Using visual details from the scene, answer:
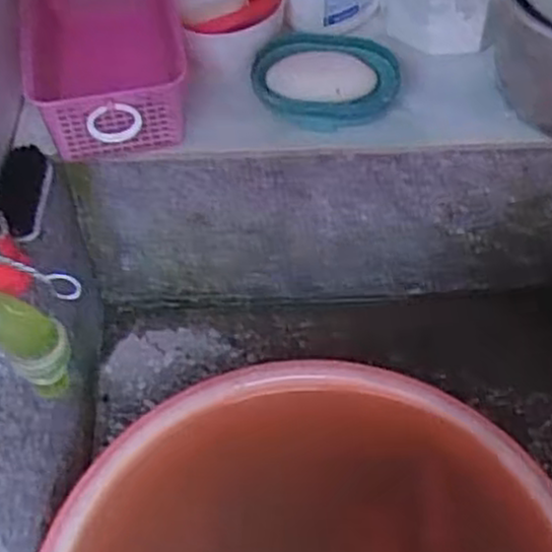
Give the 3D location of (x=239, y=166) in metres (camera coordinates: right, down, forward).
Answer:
(-0.029, -0.087, 0.639)

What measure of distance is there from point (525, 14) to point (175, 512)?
16.04 inches

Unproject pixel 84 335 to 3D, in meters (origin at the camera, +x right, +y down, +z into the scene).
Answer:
(-0.157, 0.049, 0.657)

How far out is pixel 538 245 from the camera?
2.346ft

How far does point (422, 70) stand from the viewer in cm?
63.0

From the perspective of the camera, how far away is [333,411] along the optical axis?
581 millimetres

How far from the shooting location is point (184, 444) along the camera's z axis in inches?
22.41

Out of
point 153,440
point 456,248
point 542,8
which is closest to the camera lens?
point 542,8

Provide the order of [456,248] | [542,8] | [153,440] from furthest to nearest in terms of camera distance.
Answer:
[456,248], [153,440], [542,8]

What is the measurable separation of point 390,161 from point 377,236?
8.6cm

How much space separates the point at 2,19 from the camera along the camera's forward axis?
563 mm

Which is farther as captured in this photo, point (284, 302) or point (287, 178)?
point (284, 302)

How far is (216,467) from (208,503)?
25mm

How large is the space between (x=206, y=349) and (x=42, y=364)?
0.438 metres

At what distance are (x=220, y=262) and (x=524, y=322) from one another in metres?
0.289

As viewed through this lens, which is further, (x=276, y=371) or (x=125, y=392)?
(x=125, y=392)

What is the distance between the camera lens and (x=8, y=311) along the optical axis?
0.292m

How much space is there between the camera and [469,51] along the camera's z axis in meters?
0.639

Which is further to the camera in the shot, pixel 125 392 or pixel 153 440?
pixel 125 392

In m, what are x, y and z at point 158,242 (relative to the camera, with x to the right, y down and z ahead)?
(-0.103, -0.030, 0.701)

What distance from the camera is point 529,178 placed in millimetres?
659

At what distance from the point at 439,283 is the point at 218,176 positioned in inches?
9.56

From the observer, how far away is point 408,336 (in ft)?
2.447
